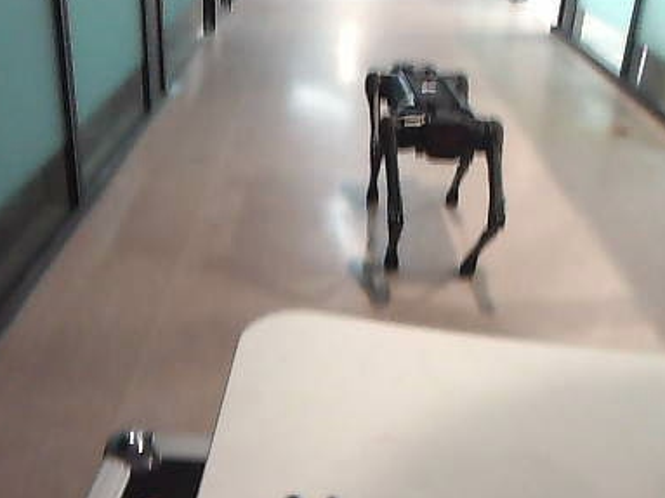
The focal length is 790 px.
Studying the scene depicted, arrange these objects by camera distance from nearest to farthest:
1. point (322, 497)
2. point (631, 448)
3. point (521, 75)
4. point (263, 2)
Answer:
1. point (322, 497)
2. point (631, 448)
3. point (521, 75)
4. point (263, 2)

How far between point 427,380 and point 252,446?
135 mm

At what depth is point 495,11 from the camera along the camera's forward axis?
5905 millimetres

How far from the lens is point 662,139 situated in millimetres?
3376

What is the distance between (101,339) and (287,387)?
138.8cm

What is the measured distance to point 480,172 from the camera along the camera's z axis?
288.7 centimetres

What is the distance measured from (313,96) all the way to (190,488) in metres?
3.074

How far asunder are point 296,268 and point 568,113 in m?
2.034

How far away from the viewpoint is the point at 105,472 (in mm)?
742

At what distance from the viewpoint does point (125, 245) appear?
7.372 feet

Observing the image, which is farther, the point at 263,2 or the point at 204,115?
the point at 263,2

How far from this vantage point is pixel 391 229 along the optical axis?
2.081m

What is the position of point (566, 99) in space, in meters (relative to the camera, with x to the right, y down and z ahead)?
(1.177, -0.750, 3.865)

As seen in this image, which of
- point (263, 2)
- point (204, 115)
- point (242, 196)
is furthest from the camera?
point (263, 2)

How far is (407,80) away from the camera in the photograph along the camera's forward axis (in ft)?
7.635

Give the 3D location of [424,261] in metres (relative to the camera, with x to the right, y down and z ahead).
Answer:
(0.264, 0.035, 2.244)

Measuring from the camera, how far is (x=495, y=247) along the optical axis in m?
2.347

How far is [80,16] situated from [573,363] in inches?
81.80

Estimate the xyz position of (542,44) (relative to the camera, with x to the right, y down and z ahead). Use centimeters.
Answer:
(135.7, -132.6, 497.1)

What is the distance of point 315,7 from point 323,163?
9.580ft

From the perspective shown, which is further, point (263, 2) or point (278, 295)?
point (263, 2)

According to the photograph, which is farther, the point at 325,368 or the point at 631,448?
the point at 325,368

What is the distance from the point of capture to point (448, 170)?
2901mm
